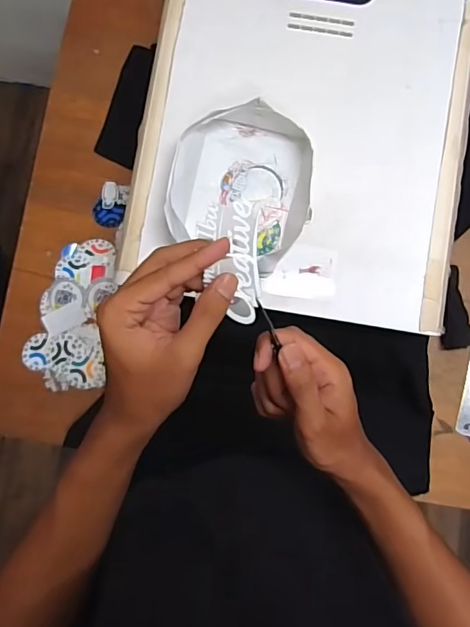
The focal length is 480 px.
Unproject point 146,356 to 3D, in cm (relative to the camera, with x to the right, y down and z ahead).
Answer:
(-5.9, 2.8, 32.9)

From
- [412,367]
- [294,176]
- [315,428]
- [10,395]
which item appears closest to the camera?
[315,428]

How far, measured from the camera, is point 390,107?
0.584 m

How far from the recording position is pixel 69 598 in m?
0.363

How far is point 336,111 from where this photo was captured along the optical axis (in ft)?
1.916

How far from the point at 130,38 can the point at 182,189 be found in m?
0.401

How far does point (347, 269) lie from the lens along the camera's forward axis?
574 millimetres

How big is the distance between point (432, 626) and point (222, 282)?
30.7 cm

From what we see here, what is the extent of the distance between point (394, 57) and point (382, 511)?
0.522 m

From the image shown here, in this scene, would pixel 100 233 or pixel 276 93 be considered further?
pixel 100 233

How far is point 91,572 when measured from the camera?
375mm

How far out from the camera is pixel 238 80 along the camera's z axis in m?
0.594

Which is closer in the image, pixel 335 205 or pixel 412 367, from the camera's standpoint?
pixel 335 205

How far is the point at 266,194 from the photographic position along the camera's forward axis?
0.575m

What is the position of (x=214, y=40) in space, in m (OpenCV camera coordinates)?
(-0.026, -0.347, 0.594)

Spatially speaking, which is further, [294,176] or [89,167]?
[89,167]

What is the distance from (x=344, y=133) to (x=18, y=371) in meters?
0.579

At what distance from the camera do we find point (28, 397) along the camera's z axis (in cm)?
75.2

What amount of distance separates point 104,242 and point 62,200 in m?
0.095

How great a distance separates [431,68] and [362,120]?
0.348 ft

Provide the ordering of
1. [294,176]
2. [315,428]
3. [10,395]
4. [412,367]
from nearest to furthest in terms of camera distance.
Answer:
1. [315,428]
2. [294,176]
3. [412,367]
4. [10,395]

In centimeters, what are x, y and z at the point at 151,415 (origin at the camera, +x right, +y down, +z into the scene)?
(-5.7, 7.0, 33.9)

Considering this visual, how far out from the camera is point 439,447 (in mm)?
722
